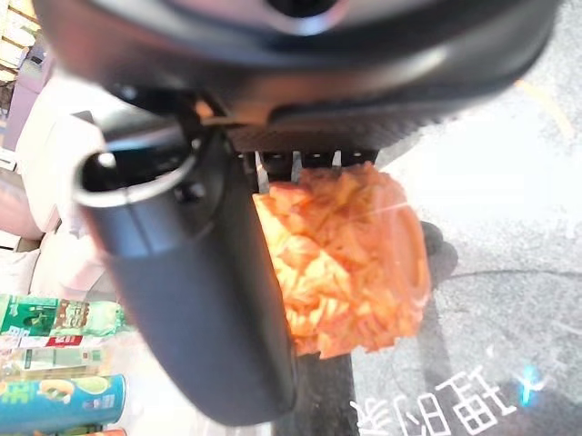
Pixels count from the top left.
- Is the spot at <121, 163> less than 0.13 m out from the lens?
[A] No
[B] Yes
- B
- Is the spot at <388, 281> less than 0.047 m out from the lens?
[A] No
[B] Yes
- A
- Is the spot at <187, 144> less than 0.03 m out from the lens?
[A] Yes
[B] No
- B
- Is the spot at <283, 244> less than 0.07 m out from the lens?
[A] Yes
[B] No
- B
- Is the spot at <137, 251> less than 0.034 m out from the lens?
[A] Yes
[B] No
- B
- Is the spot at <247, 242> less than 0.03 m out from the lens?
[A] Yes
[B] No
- B
